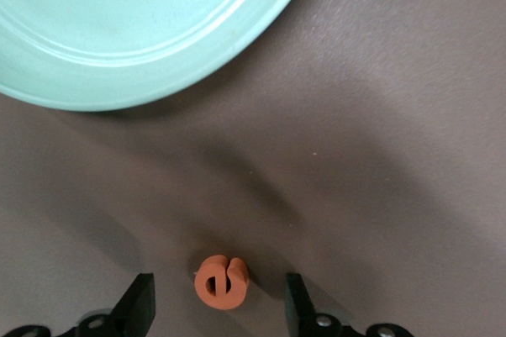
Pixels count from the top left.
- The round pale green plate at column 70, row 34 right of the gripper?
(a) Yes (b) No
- (b) No
